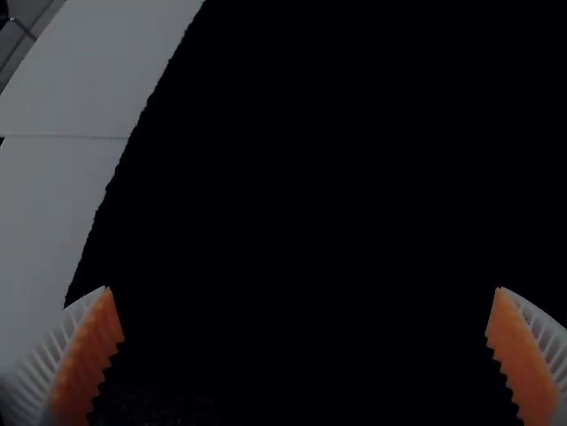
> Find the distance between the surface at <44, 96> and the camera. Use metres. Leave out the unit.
0.361
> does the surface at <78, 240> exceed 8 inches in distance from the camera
Yes.
